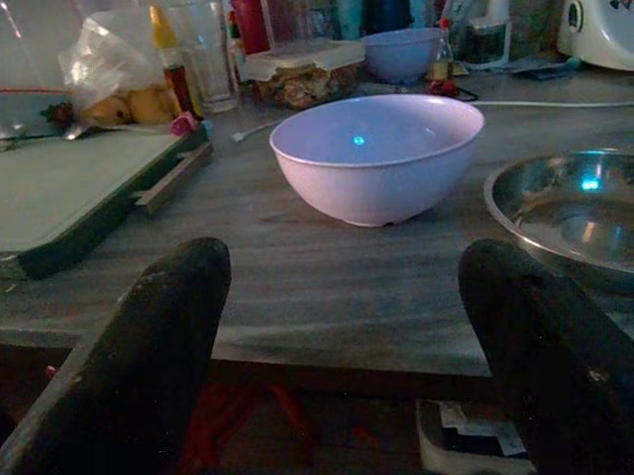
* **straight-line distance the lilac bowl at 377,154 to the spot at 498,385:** 24.6 centimeters
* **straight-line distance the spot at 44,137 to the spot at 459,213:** 52.6 centimeters
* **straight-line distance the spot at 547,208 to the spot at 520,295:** 20.1 centimeters
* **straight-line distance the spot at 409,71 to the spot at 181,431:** 57.8 centimeters
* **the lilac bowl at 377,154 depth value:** 31.0 centimeters
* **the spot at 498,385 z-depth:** 8.3 centimeters
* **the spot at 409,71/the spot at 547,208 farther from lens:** the spot at 409,71
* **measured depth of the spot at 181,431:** 7.1 centimeters
